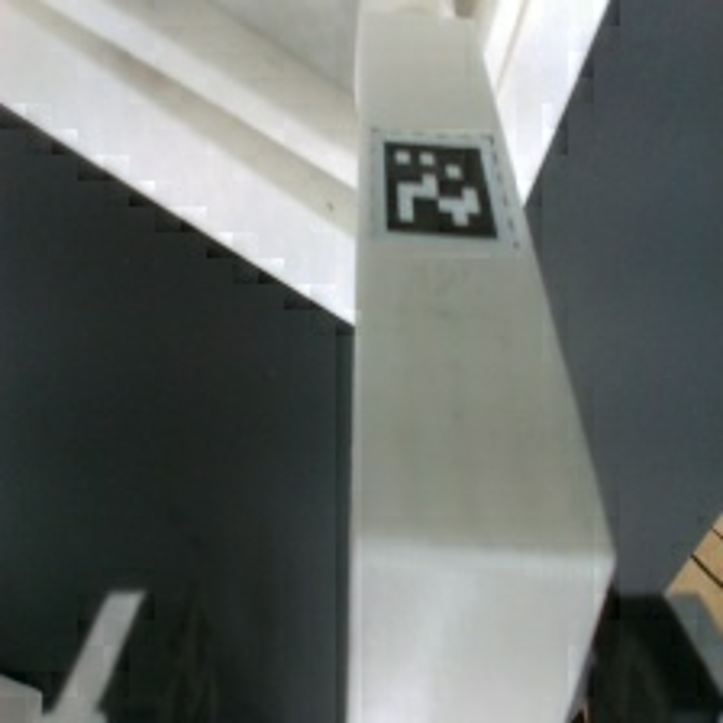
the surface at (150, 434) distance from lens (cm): 24.7
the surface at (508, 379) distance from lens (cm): 7.2
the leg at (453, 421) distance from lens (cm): 6.8
